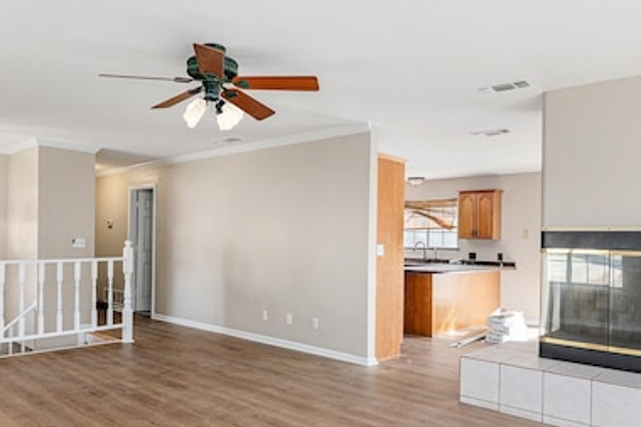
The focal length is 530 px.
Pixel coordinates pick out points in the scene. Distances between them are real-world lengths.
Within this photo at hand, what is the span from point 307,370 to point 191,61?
319 centimetres

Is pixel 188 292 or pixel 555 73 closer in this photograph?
pixel 555 73

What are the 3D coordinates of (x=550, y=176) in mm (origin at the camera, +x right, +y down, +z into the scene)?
(1761, -275, 4215)

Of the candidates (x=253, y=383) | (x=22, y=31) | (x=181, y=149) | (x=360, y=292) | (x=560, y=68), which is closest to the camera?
(x=22, y=31)

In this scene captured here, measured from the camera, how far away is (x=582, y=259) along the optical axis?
13.3 feet

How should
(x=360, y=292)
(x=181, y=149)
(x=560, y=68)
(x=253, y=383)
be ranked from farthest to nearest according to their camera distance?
(x=181, y=149) → (x=360, y=292) → (x=253, y=383) → (x=560, y=68)

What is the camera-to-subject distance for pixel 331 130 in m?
5.75

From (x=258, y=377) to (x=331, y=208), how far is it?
6.54 feet

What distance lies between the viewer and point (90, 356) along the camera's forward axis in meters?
5.25

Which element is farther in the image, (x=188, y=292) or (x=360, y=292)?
(x=188, y=292)

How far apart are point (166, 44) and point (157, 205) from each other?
5.02 metres

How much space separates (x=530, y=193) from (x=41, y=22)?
7965 mm

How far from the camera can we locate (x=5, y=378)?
14.3 feet

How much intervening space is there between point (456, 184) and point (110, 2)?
8085mm

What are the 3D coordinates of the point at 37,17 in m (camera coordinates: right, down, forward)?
(-1.57, -1.08, 2.87)

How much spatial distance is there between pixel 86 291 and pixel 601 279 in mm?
6160

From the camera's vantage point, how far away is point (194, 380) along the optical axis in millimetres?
4555

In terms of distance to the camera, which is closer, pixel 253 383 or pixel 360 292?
pixel 253 383

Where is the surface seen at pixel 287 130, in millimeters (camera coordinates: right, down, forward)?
(-383, -906, 5880)

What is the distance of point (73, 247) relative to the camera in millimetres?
6726

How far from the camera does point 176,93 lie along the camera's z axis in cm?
438

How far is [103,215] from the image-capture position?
30.7 feet

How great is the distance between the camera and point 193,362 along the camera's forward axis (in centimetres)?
523
